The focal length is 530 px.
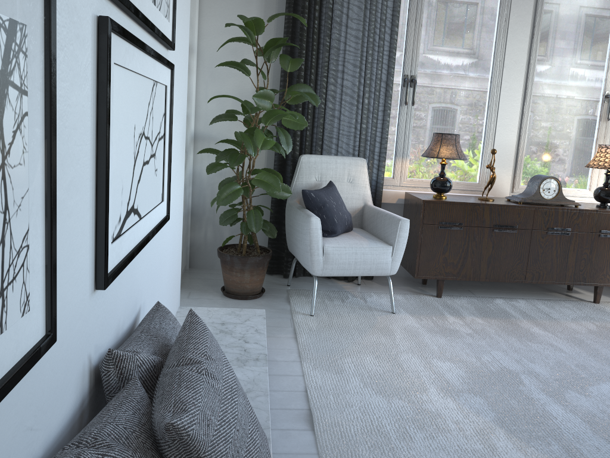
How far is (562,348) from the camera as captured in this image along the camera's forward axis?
258 centimetres

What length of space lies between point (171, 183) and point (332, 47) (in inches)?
68.5

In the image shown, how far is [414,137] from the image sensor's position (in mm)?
3577

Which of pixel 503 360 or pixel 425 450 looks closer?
pixel 425 450

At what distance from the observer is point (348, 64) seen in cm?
330

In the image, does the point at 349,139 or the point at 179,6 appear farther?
the point at 349,139

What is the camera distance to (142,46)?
125 centimetres

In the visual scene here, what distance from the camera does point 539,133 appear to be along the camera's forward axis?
12.0 feet

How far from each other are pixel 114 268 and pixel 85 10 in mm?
517

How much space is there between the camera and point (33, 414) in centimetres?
77

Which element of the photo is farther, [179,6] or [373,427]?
[179,6]

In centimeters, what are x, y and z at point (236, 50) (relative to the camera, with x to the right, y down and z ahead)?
(-43, -100, 337)

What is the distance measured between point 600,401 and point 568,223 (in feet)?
4.61

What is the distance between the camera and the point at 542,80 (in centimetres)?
360

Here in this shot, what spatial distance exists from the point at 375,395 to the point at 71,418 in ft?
4.24

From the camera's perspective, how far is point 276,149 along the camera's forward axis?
2858 mm

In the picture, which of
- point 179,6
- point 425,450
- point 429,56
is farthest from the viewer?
point 429,56

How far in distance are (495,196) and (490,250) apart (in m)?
0.61

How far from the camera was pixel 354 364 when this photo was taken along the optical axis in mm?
2249

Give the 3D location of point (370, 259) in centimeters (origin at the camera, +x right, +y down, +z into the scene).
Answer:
(35, 27, 282)

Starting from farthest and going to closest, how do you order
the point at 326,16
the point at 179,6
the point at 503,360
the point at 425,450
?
the point at 326,16 > the point at 503,360 > the point at 179,6 > the point at 425,450

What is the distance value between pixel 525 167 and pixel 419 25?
4.02 feet

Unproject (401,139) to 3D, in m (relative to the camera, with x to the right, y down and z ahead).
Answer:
(0.65, -0.46, 3.54)
